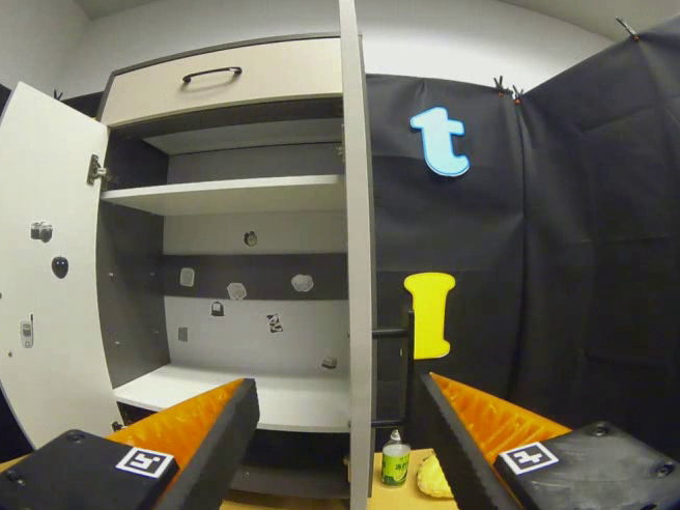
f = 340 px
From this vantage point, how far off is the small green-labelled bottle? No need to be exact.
That's 581 millimeters.
